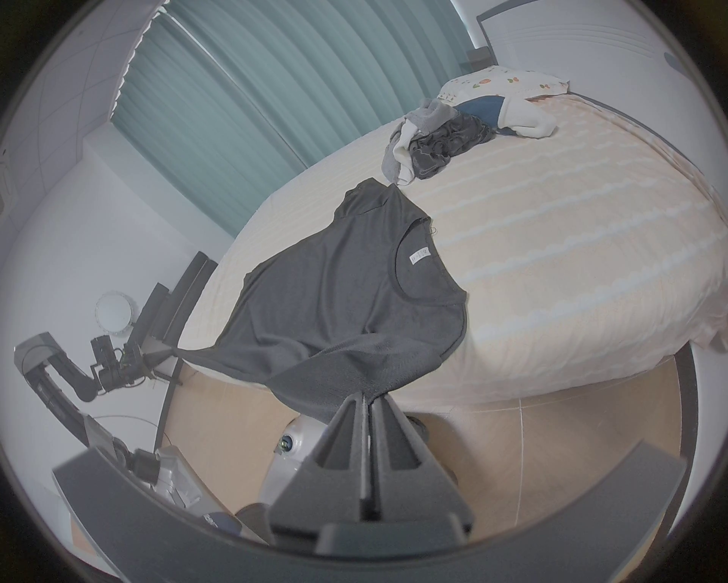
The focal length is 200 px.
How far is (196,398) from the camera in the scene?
1.260 meters

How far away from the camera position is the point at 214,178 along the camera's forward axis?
1.643m

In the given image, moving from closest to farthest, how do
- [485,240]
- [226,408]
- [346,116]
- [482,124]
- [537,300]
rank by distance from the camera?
[537,300] → [485,240] → [482,124] → [226,408] → [346,116]

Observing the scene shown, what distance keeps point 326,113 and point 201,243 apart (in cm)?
213.2

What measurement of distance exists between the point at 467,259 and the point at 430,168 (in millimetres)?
274

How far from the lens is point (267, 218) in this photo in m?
1.014

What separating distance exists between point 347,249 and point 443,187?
0.238 meters

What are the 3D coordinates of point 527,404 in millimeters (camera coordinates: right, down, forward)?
(444, 304, 393)

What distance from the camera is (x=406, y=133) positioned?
1.238ft

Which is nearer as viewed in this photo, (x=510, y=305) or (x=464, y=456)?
(x=510, y=305)

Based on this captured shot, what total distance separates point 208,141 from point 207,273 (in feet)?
5.000

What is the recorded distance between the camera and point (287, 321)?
377 mm

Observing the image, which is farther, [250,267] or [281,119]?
[281,119]

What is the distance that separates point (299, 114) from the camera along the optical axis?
46.79 inches

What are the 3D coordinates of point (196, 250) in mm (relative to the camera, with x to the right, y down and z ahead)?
(-2124, -524, 2008)

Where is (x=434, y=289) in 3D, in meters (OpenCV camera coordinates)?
(0.091, -0.003, 0.245)

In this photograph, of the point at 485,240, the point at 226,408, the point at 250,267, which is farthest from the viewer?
the point at 226,408

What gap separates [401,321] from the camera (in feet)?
0.812

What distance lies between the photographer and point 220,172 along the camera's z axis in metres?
1.582

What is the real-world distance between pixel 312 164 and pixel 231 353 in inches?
68.57

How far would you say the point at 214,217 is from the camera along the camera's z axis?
2.103 metres

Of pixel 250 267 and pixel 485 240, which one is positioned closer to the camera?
pixel 485 240

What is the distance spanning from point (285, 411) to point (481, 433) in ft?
2.619
